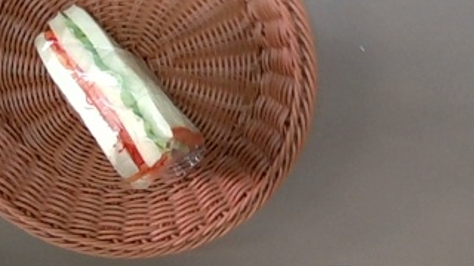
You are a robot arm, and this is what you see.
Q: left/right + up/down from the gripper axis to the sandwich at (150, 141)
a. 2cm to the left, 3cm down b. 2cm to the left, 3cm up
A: a. 2cm to the left, 3cm down
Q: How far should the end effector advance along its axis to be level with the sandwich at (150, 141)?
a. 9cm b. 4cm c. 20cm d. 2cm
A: c. 20cm
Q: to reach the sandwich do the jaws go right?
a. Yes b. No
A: b. No
